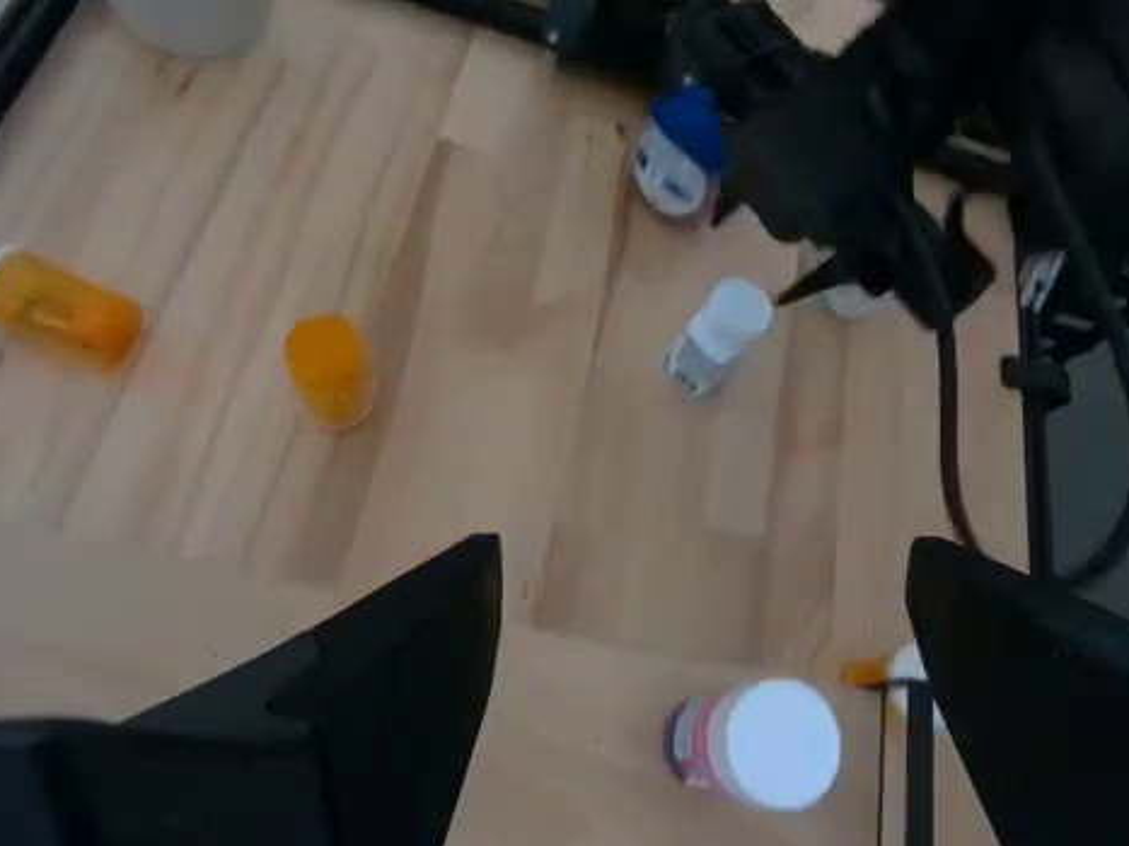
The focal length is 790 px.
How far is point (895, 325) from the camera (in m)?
0.607
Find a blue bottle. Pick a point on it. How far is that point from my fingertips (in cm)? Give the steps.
Where the fingertips would meet: pixel (720, 579), depth: about 11.0 cm
Blue bottle: pixel (680, 148), depth: about 52.2 cm
Ahead = object depth - fingertip depth = 52.2 - 11.0 = 41.2 cm
Right of the fingertips: about 1.2 cm
Down from the fingertips: about -21.5 cm
Distance = sqrt(ahead^2 + right^2 + down^2) = sqrt(41.2^2 + 1.2^2 + (-21.5)^2) = 46.5 cm
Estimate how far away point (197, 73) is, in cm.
52.9
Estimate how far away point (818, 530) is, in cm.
52.5
